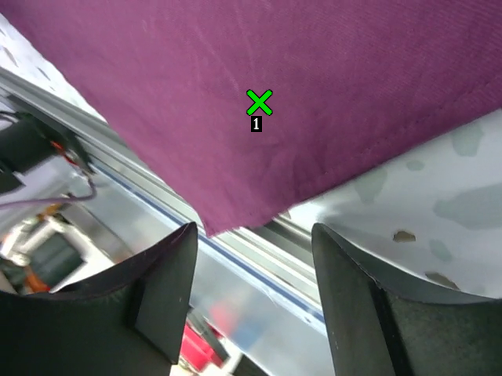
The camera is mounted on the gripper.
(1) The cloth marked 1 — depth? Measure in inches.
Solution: Somewhere near 4.5 inches.
